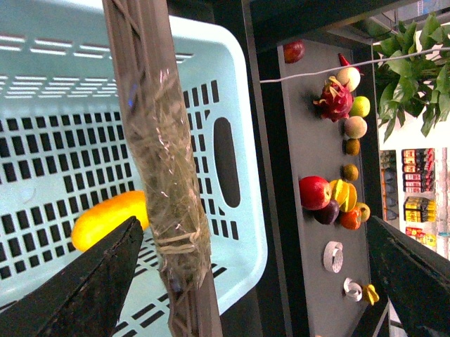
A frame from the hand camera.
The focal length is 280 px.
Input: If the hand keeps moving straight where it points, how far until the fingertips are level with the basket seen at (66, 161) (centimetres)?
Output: 23.1
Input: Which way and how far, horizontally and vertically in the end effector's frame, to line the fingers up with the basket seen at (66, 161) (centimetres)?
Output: 20.9 to the left, then 9.6 down
